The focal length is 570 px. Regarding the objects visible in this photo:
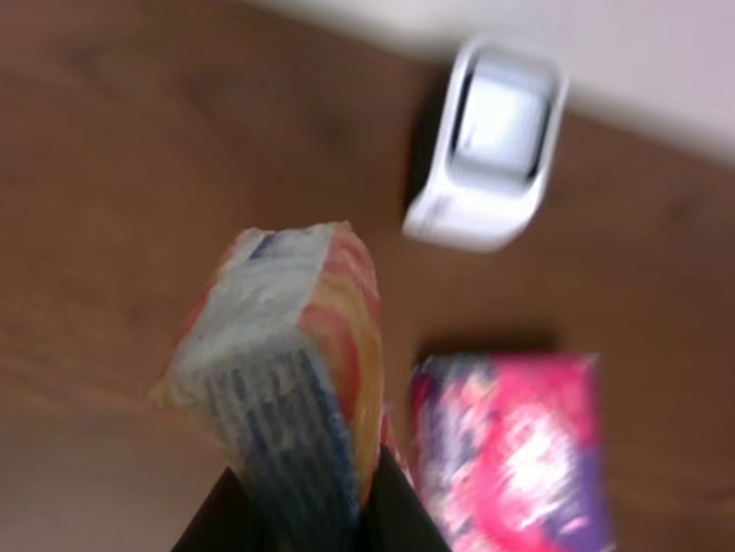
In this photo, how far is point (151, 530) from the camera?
1.122 feet

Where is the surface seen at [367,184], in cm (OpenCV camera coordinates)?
(-0.2, -7.2, 44.7)

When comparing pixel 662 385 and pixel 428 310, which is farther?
pixel 662 385

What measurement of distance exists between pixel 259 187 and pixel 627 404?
0.34 meters

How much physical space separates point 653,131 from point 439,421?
37.1cm

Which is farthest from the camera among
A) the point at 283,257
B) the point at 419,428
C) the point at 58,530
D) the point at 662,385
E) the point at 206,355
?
the point at 662,385

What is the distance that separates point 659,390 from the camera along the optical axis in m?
0.50

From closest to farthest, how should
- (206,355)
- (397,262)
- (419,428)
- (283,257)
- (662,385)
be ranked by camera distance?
1. (206,355)
2. (283,257)
3. (419,428)
4. (397,262)
5. (662,385)

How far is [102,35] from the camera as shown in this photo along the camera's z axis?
400 mm

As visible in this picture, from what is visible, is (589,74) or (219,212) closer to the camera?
(219,212)

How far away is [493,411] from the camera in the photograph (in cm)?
37.5

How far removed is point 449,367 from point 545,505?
4.10 inches

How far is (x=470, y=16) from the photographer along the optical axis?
0.45 metres

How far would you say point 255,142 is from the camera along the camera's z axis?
0.42 metres

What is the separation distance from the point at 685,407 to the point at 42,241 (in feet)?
1.71

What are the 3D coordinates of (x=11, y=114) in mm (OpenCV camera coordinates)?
(-247, -112, 366)

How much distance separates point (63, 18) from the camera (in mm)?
392

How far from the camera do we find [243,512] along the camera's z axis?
0.07 metres

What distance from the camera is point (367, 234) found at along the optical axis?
1.436 ft

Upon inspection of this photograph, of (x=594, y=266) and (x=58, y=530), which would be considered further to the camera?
(x=594, y=266)

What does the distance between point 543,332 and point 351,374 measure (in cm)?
42.3

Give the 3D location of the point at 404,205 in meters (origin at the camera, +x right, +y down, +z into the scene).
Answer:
(0.027, -0.056, 0.454)

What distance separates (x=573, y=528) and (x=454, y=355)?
0.14 meters
